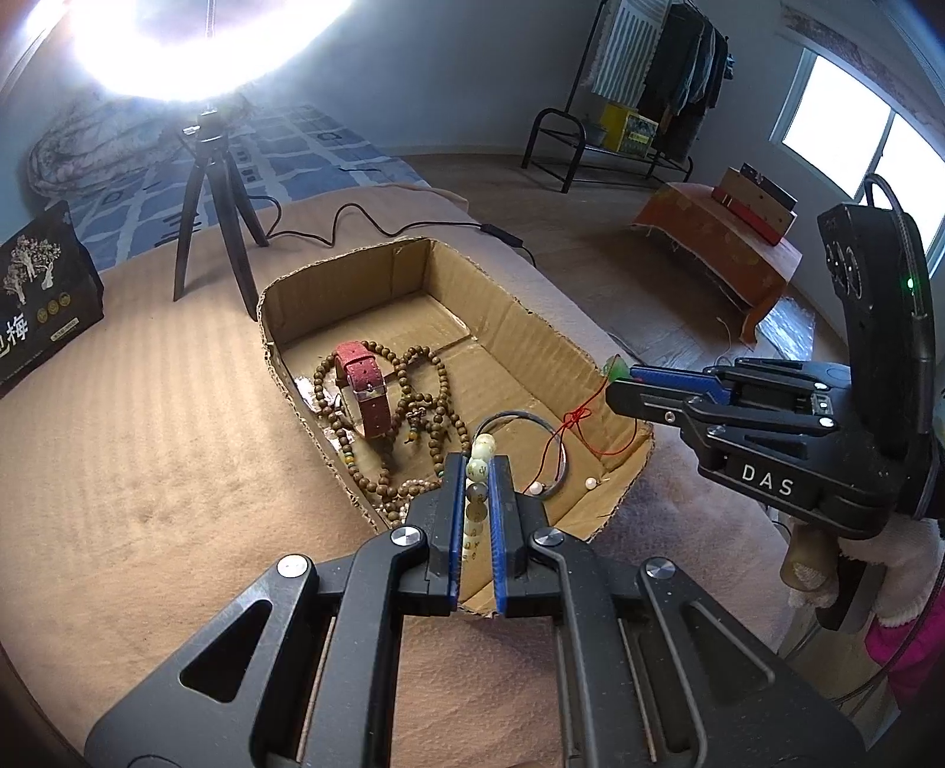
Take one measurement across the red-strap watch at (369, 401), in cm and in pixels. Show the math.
Physical size ≈ 6.3 cm
Edges: (344, 342), (383, 434)
Apparent size = √((383 - 344)² + (434 - 342)²) = 100 px
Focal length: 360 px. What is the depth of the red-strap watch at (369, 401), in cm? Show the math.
Distance = focal length × physical size / apparent size = 360 × 6.3 / 100 = 22.7 cm
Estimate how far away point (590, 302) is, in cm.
100.7
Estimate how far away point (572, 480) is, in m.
0.249
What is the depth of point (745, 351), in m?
1.069
